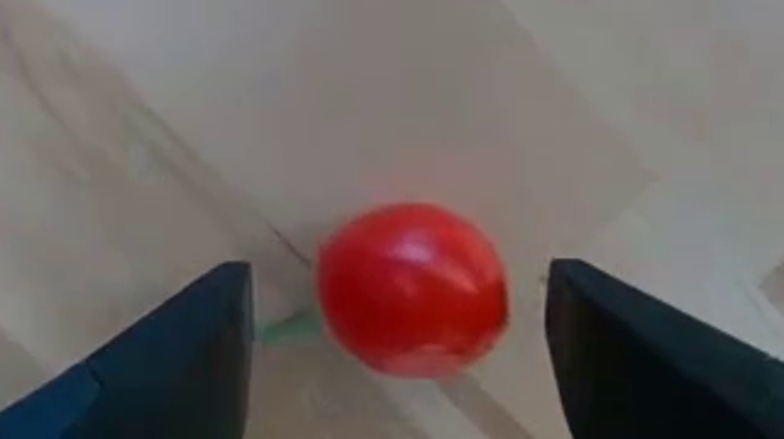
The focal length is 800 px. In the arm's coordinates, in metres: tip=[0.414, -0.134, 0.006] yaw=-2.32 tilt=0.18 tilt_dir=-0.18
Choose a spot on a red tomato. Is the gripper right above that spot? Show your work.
Red tomato: at (409, 269)
Going straight down, the gripper lands at: (412, 296)
Gap right in the image ≈ 0.000 m
Gap up in the image ≈ 0.006 m
Image right, in the arm's axes = (cos(yaw), sin(yaw)) = (cos(-2.32), sin(-2.32)) = (-0.681, -0.732)
Image up, in the arm's axes = (-sin(yaw), cos(yaw)) = (0.732, -0.681)
Move = gap right × image right + gap up × image up = 0.000 × (-0.681, -0.732) + 0.006 × (0.732, -0.681) = (0.004, -0.004) m
Target = tip + move = (0.414, -0.134) + (0.004, -0.004) = (0.418, -0.138) m
Length of the move = √(0.004² + (-0.004)²) = 0.006 m
Lined up (within 0.02 m)? 0.006 < 0.02, so yes
